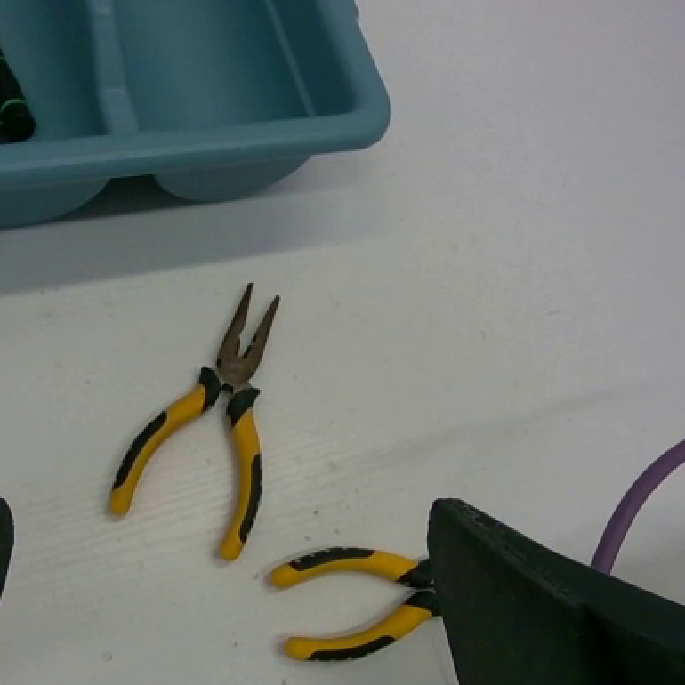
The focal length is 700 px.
depth of the tray at pixel (207, 96) (centimetres)	43.4
gripper lateral delta to the tray at pixel (207, 96) (centimetres; use signs: + is left)	+1.7
